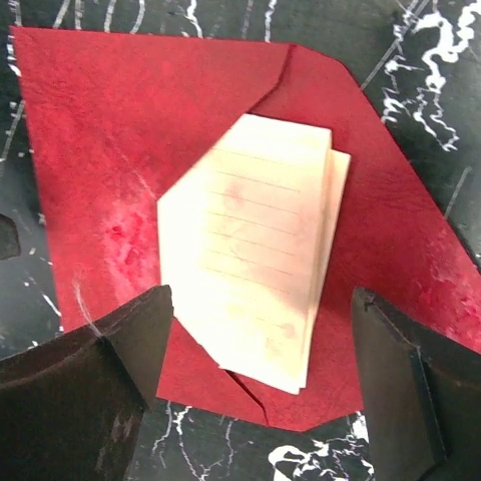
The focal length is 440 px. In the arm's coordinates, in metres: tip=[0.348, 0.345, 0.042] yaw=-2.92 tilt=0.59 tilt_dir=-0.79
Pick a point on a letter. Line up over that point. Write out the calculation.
Letter: at (252, 252)
Where the gripper would land: (275, 274)
Gap right in the picture ≈ -0.009 m
Gap up in the picture ≈ 0.008 m
Picture right, in the arm's axes = (cos(yaw), sin(yaw)) = (cos(-2.92), sin(-2.92)) = (-0.976, -0.220)
Picture up, in the arm's axes = (-sin(yaw), cos(yaw)) = (0.220, -0.976)
Move = gap right × picture right + gap up × picture up = -0.009 × (-0.976, -0.220) + 0.008 × (0.220, -0.976) = (0.011, -0.006) m
New position = tip + move = (0.348, 0.345) + (0.011, -0.006) = (0.359, 0.339) m
Length of the move = √(0.011² + (-0.006)²) = 0.013 m
Lined up before the move (within 0.02 m)? 0.013 < 0.02, so yes
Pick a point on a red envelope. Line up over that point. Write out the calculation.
Red envelope: at (96, 120)
Where the gripper would land: (275, 274)
Gap right in the picture ≈ -0.072 m
Gap up in the picture ≈ 0.054 m
Picture right, in the arm's axes = (cos(yaw), sin(yaw)) = (cos(-2.92), sin(-2.92)) = (-0.976, -0.220)
Picture up, in the arm's axes = (-sin(yaw), cos(yaw)) = (0.220, -0.976)
Move = gap right × picture right + gap up × picture up = -0.072 × (-0.976, -0.220) + 0.054 × (0.220, -0.976) = (0.082, -0.037) m
New position = tip + move = (0.348, 0.345) + (0.082, -0.037) = (0.430, 0.308) m
Length of the move = √(0.082² + (-0.037)²) = 0.090 m
Lined up before the move (within 0.02 m)? 0.090 ≥ 0.02, so no
